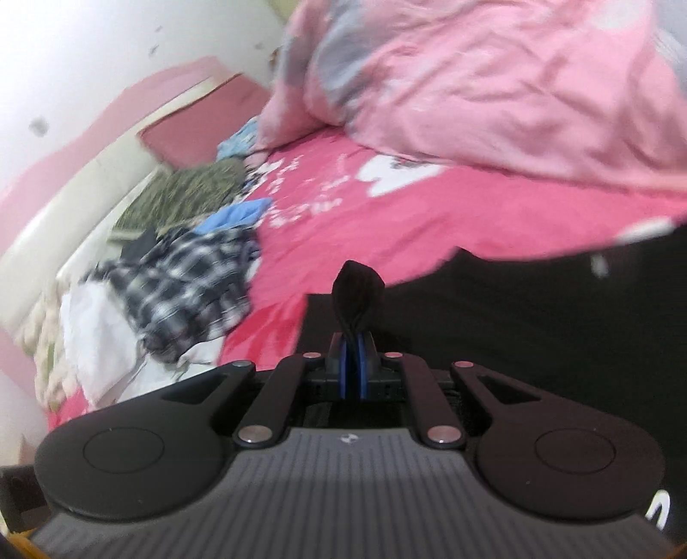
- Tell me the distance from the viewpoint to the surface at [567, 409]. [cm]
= 5.7
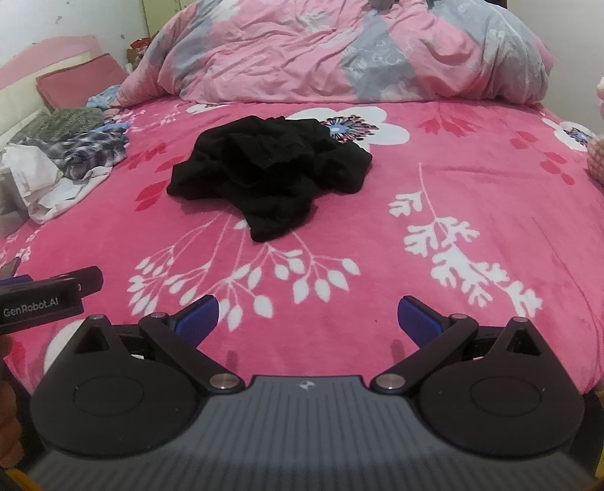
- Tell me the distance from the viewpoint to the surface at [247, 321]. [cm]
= 19.2
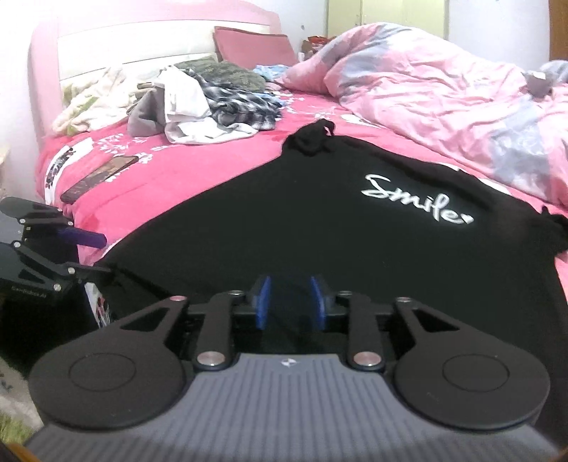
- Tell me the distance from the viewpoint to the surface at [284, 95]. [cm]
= 105.9
